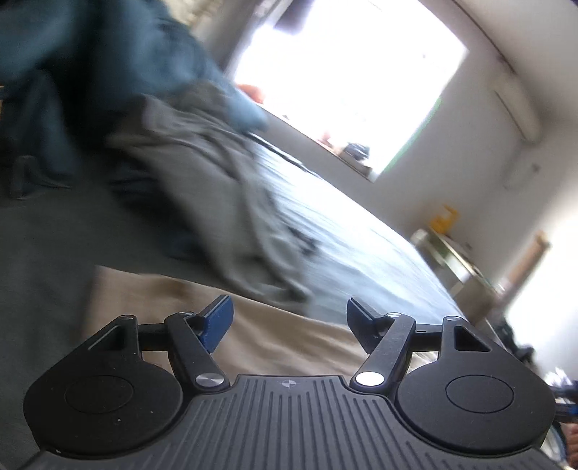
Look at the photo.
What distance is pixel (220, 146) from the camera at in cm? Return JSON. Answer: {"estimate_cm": 46.6}
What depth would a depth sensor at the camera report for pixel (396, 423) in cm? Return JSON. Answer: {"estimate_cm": 4.4}
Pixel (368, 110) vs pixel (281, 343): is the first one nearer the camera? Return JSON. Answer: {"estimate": false}
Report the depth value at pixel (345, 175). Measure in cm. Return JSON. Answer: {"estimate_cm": 211.5}
